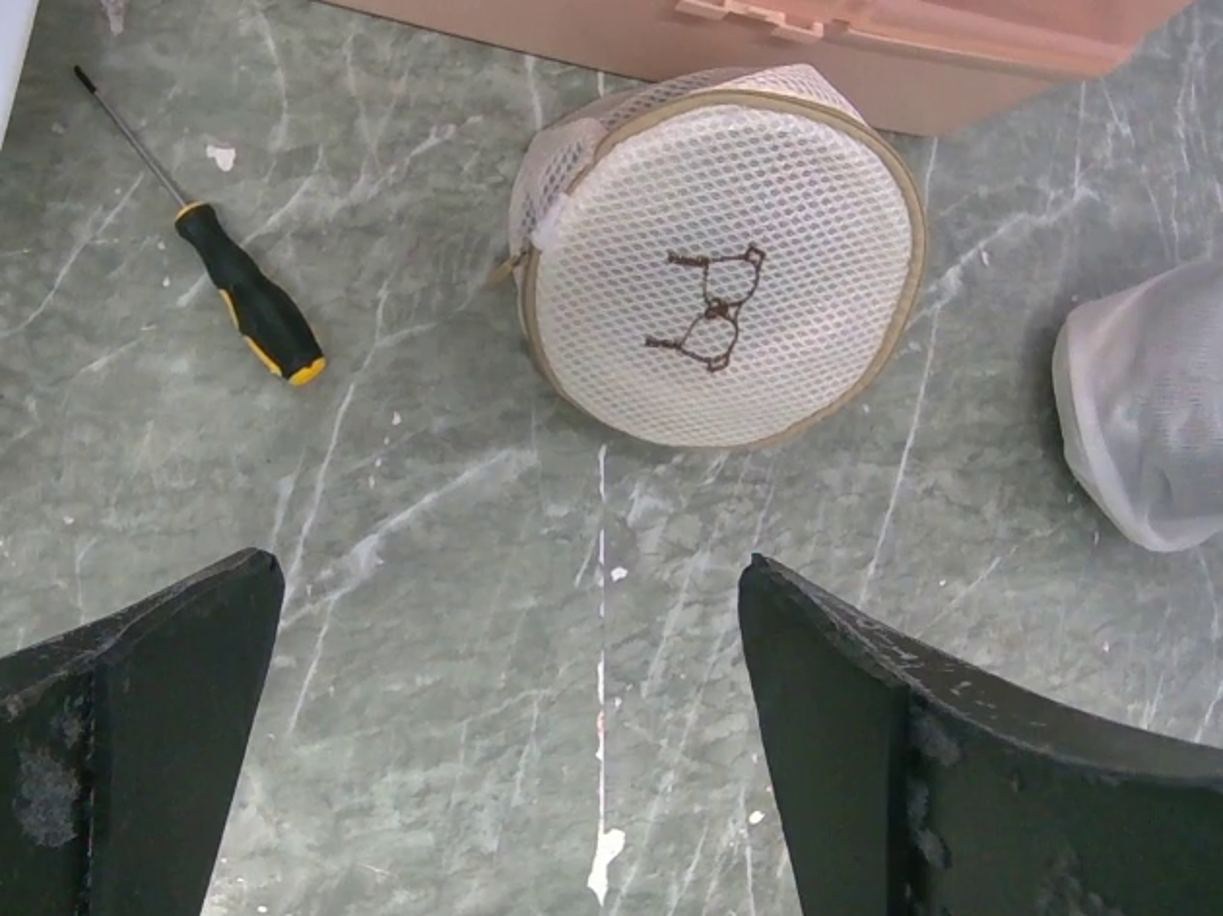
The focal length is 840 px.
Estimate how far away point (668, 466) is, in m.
0.421
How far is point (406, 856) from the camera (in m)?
0.357
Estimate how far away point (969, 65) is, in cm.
39.5
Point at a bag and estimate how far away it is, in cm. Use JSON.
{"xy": [1208, 367], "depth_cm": 41.6}
